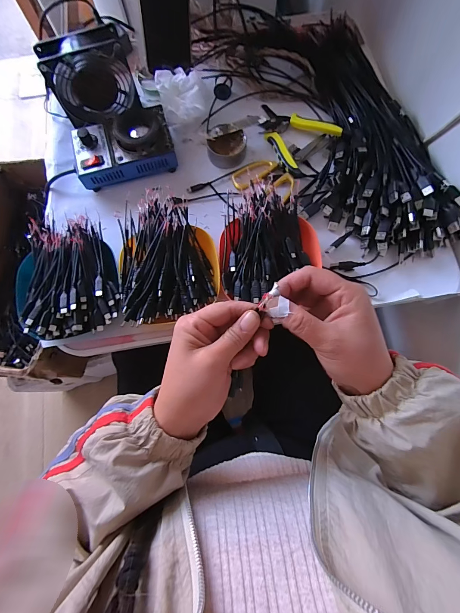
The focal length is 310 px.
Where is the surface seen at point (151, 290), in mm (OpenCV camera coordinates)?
(-101, -20, 393)

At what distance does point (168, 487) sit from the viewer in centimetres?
25.3

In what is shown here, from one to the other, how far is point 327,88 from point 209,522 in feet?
2.066

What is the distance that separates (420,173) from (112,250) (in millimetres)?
457

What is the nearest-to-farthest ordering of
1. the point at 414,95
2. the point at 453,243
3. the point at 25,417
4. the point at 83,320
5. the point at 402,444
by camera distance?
the point at 402,444 → the point at 83,320 → the point at 453,243 → the point at 414,95 → the point at 25,417

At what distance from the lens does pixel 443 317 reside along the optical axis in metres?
0.494

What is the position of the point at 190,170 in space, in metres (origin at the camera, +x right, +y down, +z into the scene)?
(-0.064, -0.222, 0.498)

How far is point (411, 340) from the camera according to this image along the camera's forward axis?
1.881 feet

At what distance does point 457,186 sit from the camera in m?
0.426

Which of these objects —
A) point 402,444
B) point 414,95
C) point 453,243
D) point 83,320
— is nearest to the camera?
point 402,444

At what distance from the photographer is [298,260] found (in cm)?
41.2

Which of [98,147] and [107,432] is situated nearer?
[107,432]

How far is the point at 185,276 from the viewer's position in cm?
40.3

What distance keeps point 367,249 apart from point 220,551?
1.297ft

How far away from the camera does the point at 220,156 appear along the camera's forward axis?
49.1 centimetres

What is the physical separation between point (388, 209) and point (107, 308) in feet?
1.327

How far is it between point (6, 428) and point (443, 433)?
1086 millimetres

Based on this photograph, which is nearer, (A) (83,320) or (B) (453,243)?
(A) (83,320)

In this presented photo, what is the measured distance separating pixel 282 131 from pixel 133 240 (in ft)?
0.992

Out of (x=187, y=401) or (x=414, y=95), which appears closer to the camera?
(x=187, y=401)

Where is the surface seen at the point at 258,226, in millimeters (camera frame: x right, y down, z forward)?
(39, -107, 411)

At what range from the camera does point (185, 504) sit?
0.833 feet

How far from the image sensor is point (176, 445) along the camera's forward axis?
0.254 meters
